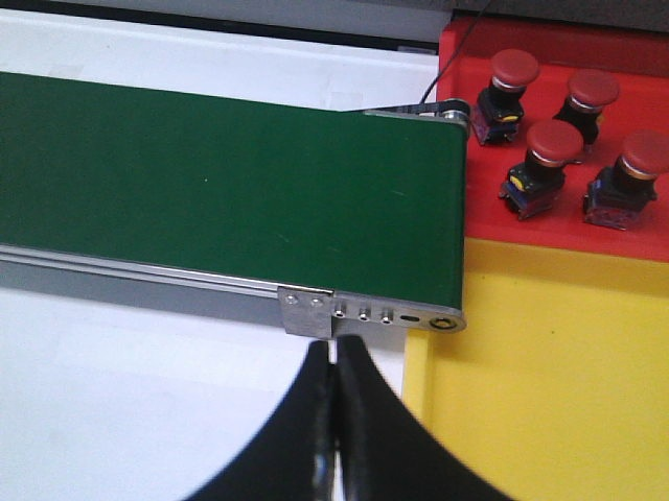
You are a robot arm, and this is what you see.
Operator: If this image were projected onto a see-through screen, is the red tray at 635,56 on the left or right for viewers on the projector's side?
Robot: right
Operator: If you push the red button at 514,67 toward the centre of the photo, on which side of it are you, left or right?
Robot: right
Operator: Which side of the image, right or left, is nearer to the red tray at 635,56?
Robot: right
